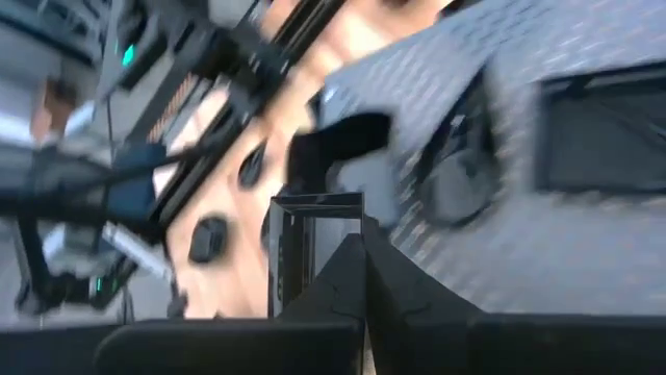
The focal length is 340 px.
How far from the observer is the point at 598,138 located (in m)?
0.153

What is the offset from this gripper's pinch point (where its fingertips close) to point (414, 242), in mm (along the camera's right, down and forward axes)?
(42, 14, 100)

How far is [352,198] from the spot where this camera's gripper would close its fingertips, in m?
0.016

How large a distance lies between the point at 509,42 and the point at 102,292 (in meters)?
0.861

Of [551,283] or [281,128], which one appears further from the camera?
[281,128]

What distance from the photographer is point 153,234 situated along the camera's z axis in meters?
0.661

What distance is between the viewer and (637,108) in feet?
0.482

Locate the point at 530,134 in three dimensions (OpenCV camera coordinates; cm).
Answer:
(10.3, -2.8, 17.4)

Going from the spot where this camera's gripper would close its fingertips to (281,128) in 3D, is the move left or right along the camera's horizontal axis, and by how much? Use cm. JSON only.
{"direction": "left", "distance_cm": 8.7}

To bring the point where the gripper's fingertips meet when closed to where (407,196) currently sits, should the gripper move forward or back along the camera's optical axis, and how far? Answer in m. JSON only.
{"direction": "forward", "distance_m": 0.106}

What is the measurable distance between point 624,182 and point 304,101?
43.0cm

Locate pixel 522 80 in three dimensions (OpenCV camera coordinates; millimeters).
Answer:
(112, -63, 196)

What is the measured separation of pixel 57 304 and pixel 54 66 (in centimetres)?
550.5

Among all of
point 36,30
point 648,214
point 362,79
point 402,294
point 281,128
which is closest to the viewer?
point 402,294

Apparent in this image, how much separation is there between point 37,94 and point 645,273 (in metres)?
6.371

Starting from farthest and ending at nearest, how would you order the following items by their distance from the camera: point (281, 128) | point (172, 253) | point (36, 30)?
point (36, 30)
point (172, 253)
point (281, 128)

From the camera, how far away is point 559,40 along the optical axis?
0.622 ft

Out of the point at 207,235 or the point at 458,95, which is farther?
the point at 207,235

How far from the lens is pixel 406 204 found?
21.5 cm

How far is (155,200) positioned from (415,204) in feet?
2.125

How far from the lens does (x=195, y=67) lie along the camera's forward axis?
0.488 m

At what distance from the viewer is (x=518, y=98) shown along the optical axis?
0.194 m

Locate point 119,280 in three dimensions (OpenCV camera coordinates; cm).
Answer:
(-46.0, 19.8, 73.5)

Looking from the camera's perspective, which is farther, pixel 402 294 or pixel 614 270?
pixel 614 270

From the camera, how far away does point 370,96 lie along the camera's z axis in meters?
0.265

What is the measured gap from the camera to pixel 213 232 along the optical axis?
1.789 ft

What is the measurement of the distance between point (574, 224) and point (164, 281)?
654 millimetres
